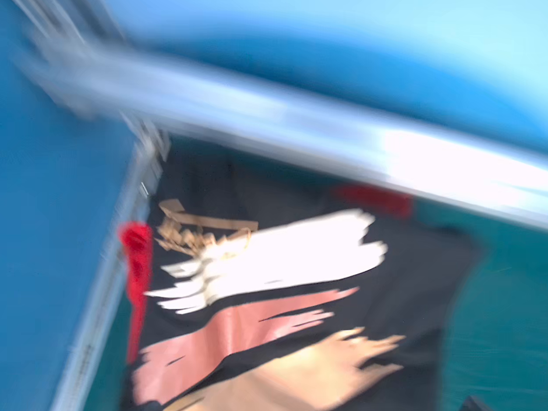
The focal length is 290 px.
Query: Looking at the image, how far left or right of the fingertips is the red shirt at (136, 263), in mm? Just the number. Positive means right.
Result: -131
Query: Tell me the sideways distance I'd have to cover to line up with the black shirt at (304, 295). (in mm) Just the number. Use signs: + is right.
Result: -4
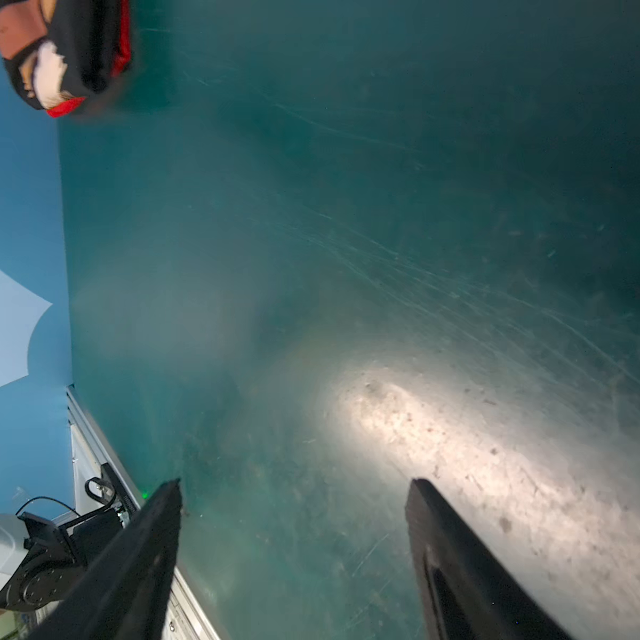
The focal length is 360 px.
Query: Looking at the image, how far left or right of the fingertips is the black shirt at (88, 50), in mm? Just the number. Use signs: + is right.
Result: -171
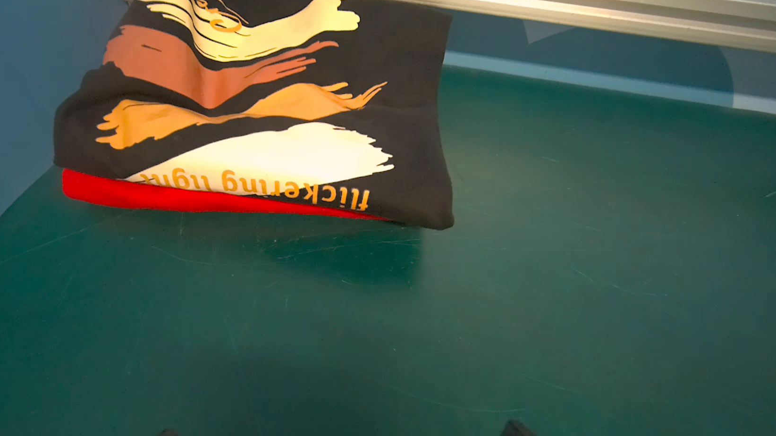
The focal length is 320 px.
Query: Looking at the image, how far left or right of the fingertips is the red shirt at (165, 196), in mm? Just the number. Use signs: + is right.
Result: -104
